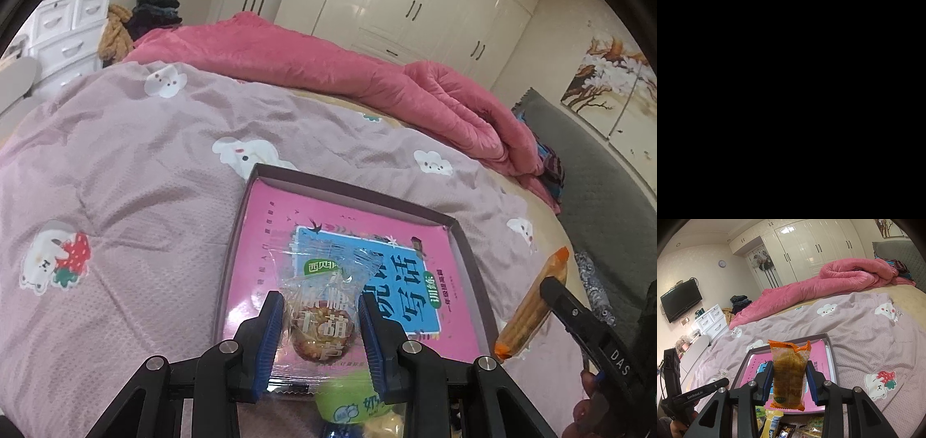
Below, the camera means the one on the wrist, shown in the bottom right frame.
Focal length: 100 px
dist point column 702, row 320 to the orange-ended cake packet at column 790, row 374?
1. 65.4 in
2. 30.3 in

1. 65.4 in

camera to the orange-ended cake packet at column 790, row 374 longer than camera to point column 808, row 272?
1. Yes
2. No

2. No

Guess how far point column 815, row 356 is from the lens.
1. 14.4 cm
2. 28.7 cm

2. 28.7 cm

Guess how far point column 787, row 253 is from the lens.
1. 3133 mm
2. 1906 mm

2. 1906 mm

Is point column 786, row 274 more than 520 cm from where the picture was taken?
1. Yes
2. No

2. No

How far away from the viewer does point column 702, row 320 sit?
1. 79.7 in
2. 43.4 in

2. 43.4 in

